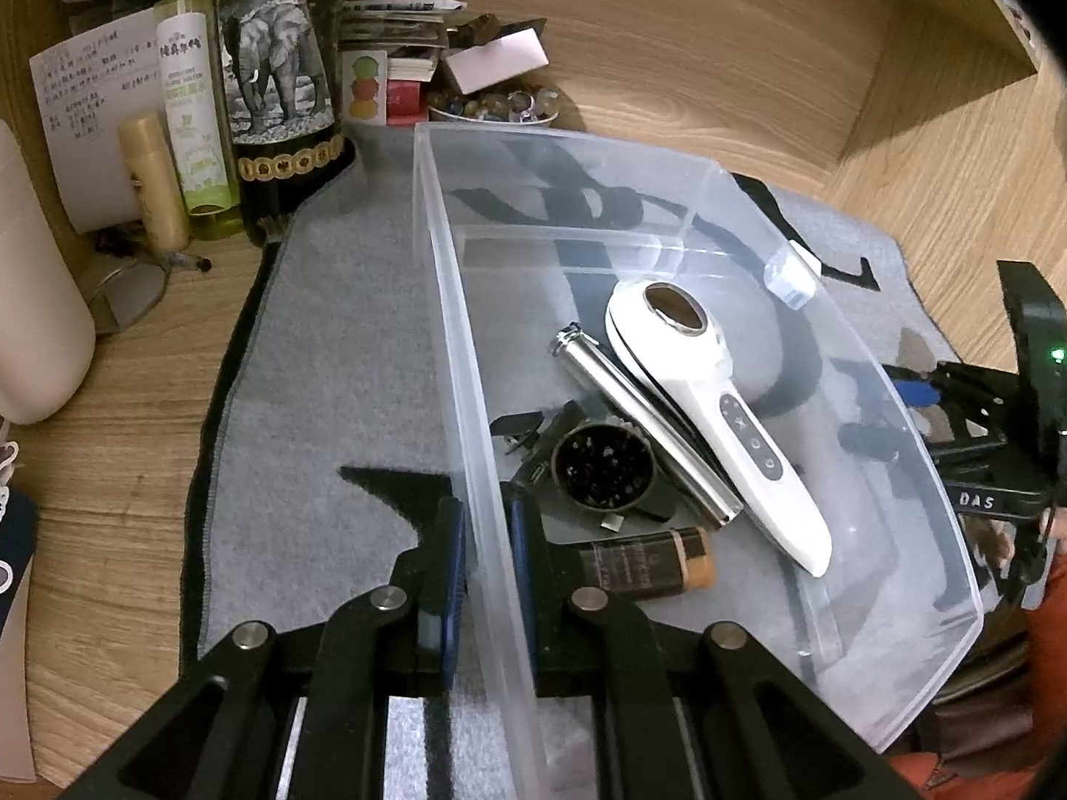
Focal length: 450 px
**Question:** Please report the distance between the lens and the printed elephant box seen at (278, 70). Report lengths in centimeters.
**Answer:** About 15.6 cm.

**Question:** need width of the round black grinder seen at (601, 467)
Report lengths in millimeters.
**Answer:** That'd be about 36 mm.

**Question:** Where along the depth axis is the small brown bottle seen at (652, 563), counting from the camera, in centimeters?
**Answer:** Roughly 13.6 cm from the viewpoint.

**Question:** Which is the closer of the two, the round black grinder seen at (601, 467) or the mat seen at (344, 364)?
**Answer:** I'd say the round black grinder.

